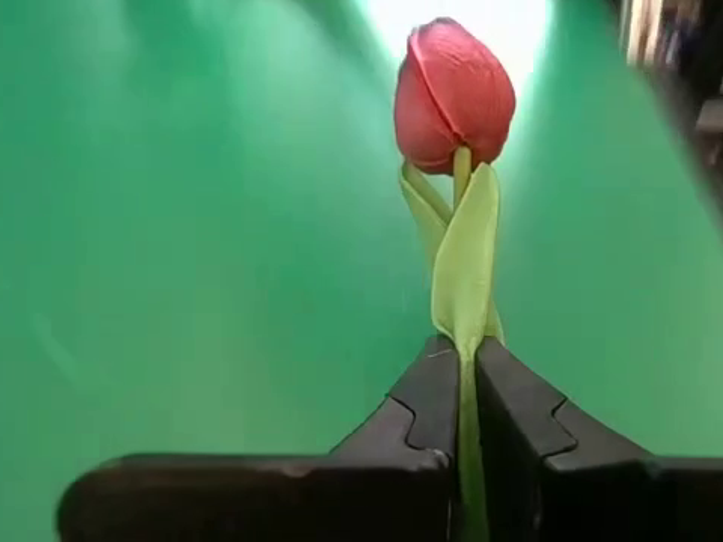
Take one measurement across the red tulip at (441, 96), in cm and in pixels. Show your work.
Actual size ≈ 3.1 cm
Edges: (395, 96), (514, 96)
Apparent size = 514 - 395 = 119 px
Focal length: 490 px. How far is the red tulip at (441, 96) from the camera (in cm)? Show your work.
Distance = focal length × actual size / apparent size = 490 × 3.1 / 119 = 12.8 cm
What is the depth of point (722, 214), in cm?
22.8
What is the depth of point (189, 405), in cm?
15.5
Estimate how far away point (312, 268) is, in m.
0.190
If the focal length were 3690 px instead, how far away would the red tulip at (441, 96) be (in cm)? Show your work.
Distance = focal length × actual size / apparent size = 3690 × 3.1 / 119 = 96.1 cm
